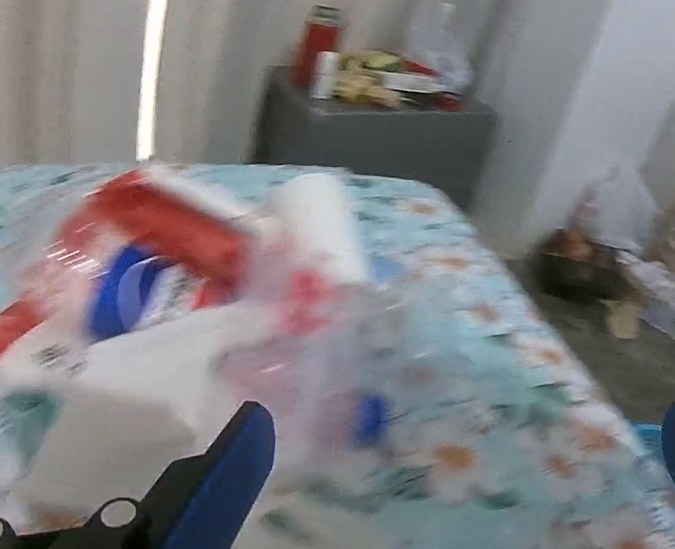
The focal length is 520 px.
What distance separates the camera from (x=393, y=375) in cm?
35.0

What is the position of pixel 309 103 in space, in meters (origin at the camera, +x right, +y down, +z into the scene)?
(-0.070, -0.353, 1.056)

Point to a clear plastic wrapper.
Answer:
(315, 364)

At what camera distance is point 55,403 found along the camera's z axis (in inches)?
9.06

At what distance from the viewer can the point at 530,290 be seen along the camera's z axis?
4.426 feet

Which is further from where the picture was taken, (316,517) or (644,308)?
(644,308)

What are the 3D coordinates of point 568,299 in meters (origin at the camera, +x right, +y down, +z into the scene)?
(0.635, 0.072, 1.340)

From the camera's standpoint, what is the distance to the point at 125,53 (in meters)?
0.963

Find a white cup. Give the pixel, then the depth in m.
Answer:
(320, 220), 0.322 m

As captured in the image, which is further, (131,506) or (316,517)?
(316,517)

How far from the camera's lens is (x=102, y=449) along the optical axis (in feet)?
0.682

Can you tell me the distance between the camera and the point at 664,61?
1.256 metres

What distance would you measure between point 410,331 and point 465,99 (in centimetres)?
105.8

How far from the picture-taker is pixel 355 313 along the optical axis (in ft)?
0.940

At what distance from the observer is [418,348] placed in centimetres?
38.0

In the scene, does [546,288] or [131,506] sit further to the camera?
[546,288]

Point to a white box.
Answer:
(129, 406)

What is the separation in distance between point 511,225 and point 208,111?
909mm

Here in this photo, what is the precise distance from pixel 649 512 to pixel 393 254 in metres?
0.311

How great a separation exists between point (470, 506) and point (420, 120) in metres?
0.999

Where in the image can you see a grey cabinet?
(375, 135)

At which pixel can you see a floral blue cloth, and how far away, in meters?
(434, 542), 0.251 meters
